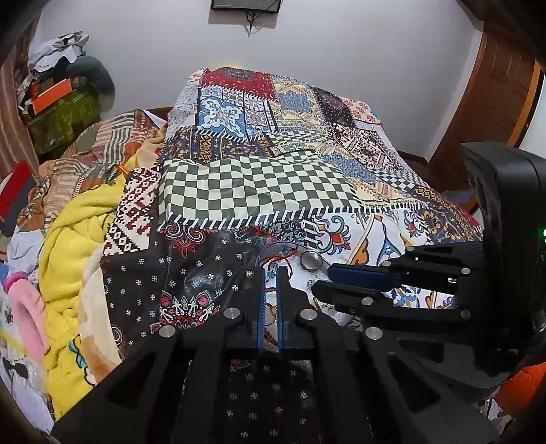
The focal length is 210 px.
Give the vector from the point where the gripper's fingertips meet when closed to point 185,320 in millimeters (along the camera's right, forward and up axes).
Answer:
(-74, 20, -50)

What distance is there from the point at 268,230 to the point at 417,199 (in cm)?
27.2

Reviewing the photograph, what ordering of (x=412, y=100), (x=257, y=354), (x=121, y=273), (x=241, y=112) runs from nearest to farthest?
1. (x=257, y=354)
2. (x=121, y=273)
3. (x=241, y=112)
4. (x=412, y=100)

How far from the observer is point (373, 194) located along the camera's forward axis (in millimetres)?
287

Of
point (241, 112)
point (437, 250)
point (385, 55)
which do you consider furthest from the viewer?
point (385, 55)

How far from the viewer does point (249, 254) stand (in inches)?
8.42

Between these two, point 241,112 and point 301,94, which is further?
point 301,94

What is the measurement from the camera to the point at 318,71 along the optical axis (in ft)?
3.842

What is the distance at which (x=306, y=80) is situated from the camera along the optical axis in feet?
4.033

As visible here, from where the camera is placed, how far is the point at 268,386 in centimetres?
12.4

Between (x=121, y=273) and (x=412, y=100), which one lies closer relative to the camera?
(x=121, y=273)

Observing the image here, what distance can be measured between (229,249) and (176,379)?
166mm

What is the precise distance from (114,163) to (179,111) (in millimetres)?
347

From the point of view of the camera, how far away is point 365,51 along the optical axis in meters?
1.033

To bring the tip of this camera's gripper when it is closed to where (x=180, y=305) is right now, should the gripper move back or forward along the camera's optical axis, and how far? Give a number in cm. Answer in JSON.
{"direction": "forward", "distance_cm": 2.6}

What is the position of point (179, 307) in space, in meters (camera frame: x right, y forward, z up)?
(-0.081, 0.155, -0.075)

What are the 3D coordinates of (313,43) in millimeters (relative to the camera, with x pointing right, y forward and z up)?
(260, 999, 1163)

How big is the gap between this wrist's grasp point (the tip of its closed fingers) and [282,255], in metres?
0.059

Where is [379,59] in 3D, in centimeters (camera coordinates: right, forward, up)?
(79.5, 107.7, 120.3)

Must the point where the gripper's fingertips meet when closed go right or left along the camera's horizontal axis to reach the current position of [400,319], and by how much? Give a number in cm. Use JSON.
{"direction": "right", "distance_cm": 6.5}

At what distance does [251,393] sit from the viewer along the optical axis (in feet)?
0.386

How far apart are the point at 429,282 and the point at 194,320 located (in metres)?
0.185

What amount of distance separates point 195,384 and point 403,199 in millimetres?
349

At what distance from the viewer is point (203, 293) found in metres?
0.175

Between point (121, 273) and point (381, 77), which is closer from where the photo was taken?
point (121, 273)

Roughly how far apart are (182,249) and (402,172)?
1.987 ft

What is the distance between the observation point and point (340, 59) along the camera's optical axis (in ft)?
3.593
